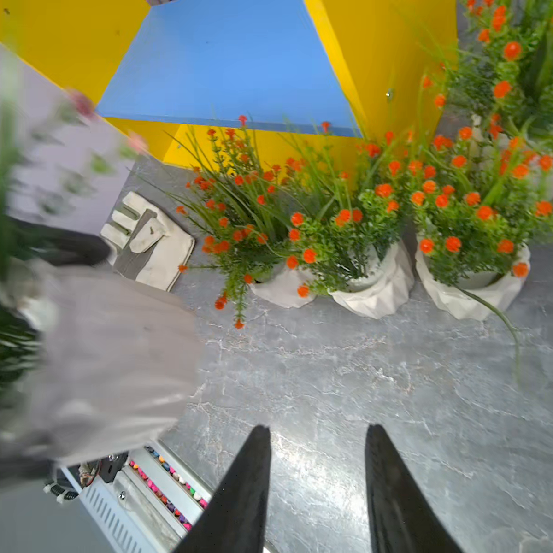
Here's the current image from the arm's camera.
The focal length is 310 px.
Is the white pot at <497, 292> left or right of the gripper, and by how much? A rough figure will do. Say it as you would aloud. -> right fourteen centimetres
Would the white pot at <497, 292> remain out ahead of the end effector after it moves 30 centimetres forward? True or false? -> false
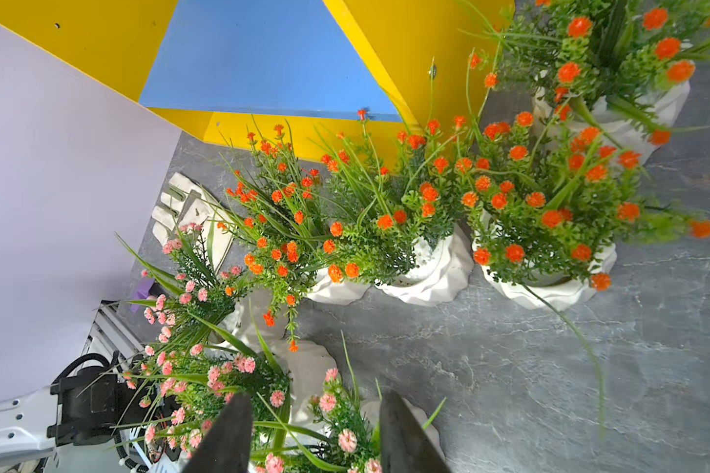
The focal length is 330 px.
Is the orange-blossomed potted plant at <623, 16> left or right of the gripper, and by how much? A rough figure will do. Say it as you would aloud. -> right sixteen centimetres
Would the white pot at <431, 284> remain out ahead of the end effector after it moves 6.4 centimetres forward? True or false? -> true
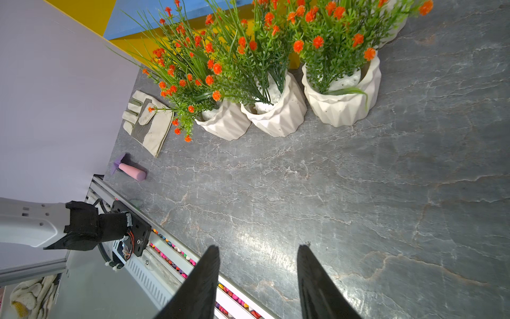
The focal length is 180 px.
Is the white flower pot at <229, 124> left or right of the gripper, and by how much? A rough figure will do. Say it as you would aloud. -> left five centimetres
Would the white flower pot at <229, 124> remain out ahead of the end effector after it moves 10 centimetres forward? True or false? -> true
